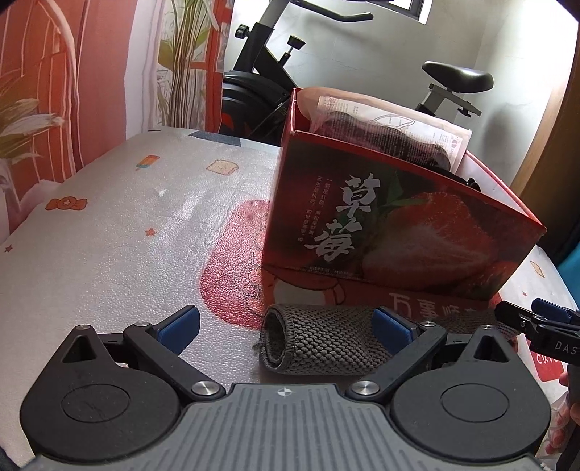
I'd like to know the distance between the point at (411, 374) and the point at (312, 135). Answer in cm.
15.2 cm

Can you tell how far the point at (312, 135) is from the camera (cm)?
16.9 cm

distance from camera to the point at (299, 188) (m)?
0.196 m

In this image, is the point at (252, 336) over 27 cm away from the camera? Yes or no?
no

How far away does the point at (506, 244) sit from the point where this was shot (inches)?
8.5 in

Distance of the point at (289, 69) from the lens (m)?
0.948 m

